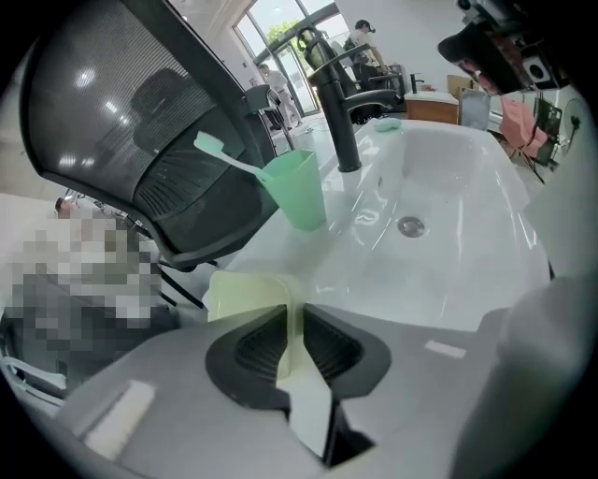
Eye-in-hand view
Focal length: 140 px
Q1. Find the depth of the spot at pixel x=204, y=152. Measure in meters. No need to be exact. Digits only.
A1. 0.21

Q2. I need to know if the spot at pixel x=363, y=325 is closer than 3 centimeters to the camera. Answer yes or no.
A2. No

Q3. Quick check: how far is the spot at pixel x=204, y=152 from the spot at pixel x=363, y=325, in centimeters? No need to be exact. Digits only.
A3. 32

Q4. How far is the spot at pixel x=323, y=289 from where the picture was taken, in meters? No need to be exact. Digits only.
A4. 0.15

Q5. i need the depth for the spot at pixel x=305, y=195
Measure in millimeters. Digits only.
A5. 152

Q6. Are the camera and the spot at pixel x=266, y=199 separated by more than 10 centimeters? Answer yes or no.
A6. Yes

